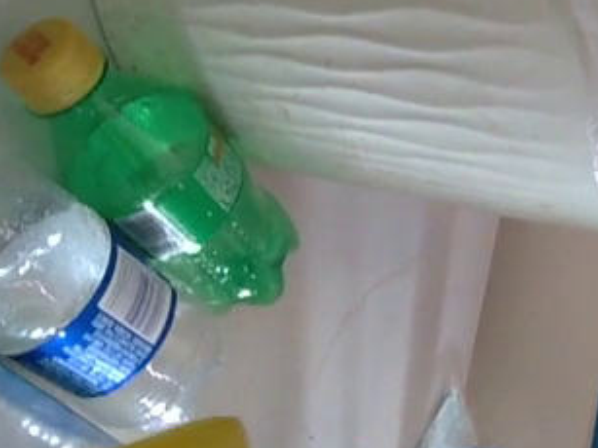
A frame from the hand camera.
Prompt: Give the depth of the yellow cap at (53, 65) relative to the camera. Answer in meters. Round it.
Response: 0.25 meters

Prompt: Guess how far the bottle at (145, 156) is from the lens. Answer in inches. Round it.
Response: 11 inches

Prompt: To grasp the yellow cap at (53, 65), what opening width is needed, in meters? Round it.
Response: 0.03 meters

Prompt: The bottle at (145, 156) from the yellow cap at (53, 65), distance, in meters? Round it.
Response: 0.05 meters

